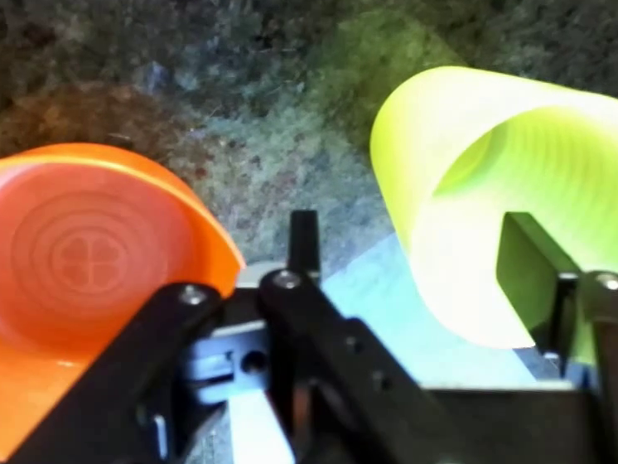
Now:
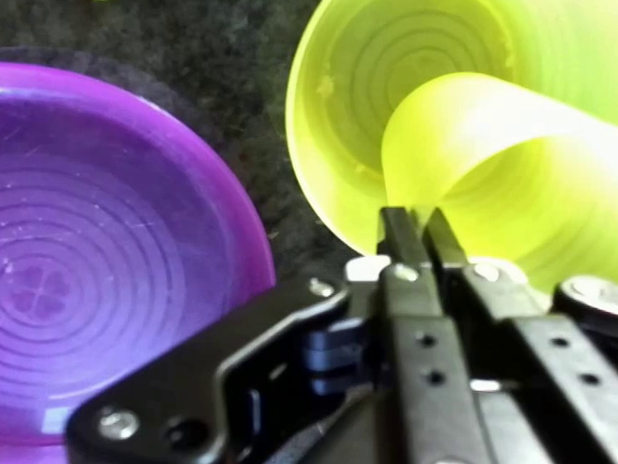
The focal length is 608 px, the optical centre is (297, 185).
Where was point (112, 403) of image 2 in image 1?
on the gripper
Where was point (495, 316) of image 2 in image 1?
on the gripper
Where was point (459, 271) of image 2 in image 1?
on the gripper
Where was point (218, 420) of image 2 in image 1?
on the gripper
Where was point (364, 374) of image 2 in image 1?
on the gripper
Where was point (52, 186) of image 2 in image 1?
out of view
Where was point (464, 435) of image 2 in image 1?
on the gripper
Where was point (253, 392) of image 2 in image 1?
on the gripper
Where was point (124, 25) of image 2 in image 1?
out of view
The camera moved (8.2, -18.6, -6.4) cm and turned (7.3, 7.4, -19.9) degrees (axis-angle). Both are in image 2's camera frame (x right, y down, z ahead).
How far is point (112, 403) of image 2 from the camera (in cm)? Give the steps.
In image 1: it moves with the camera, so can't triangulate
Depth by eye ≈ 8.9 cm
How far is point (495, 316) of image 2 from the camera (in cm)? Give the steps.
In image 1: it moves with the camera, so can't triangulate
Depth by eye ≈ 10.8 cm
